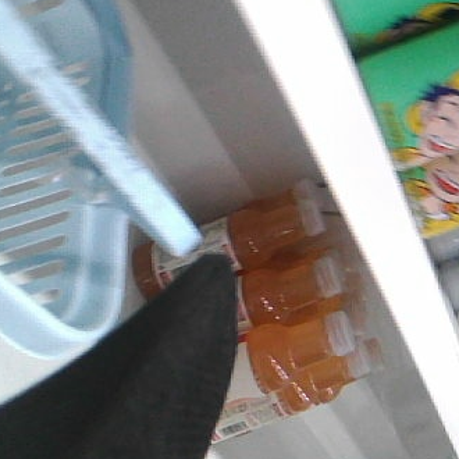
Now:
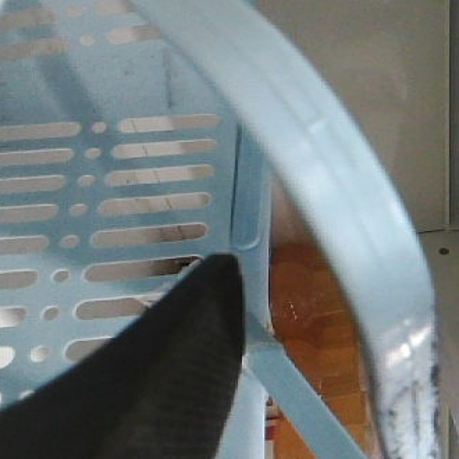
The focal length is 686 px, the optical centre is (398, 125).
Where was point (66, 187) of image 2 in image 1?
[6, 121]
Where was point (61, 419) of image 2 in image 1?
on the gripper
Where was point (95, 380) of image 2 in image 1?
on the gripper
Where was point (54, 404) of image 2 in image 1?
on the gripper
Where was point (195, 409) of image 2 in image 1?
on the gripper
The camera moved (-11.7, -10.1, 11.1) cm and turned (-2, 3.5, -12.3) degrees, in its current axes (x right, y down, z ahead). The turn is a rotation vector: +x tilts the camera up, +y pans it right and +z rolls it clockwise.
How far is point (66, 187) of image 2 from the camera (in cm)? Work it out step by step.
In image 1: (6, 121)
Lens distortion: too large to triangulate
Estimated depth ≈ 31.3 cm
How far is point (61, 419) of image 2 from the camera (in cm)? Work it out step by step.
In image 1: it moves with the camera, so can't triangulate
Estimated depth ≈ 6.9 cm
